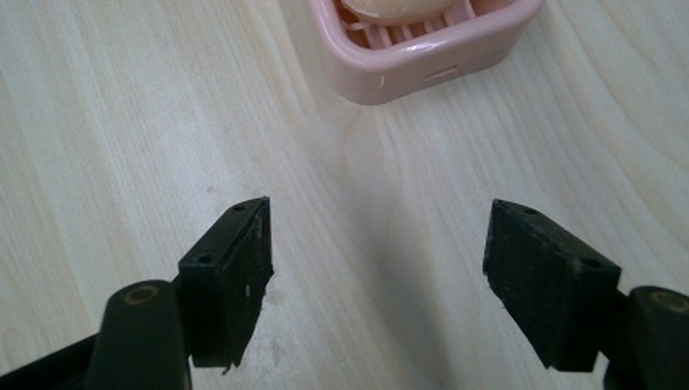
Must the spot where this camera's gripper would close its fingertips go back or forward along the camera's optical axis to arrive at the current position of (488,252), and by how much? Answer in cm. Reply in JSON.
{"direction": "back", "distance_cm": 1.7}

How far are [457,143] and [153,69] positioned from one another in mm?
142

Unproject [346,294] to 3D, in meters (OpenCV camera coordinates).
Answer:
(0.001, 0.043, 0.150)

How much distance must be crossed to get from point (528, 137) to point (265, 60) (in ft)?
0.395

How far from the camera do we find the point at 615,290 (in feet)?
0.210

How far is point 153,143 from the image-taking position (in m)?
0.160

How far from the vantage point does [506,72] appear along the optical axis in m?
0.153

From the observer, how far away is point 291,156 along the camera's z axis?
0.156m

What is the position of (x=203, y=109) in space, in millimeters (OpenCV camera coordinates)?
(-63, -38, 159)

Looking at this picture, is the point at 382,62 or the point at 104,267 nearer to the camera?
the point at 382,62

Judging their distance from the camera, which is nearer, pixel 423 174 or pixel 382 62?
pixel 382 62

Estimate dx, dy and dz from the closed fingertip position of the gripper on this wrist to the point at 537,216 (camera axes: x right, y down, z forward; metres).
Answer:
(0.036, -0.001, -0.030)

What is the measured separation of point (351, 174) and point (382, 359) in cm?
7.9

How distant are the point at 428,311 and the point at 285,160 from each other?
0.292 ft

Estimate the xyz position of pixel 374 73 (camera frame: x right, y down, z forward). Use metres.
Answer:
(0.011, -0.043, 0.125)

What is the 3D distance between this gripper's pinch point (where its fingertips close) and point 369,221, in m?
0.040

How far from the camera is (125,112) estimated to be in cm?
16.1

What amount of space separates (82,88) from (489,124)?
0.612ft

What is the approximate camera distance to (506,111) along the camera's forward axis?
0.152m

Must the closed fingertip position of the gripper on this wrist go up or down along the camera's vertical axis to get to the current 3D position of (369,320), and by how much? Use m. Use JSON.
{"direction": "down", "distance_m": 0.047}

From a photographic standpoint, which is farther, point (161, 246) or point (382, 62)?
point (161, 246)

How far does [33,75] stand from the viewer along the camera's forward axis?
0.165 meters

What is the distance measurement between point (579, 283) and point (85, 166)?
0.191 m

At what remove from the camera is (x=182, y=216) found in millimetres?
157

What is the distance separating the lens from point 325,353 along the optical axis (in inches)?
5.87
